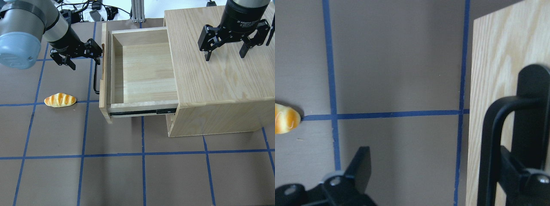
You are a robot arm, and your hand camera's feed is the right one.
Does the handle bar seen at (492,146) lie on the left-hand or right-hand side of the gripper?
Right.
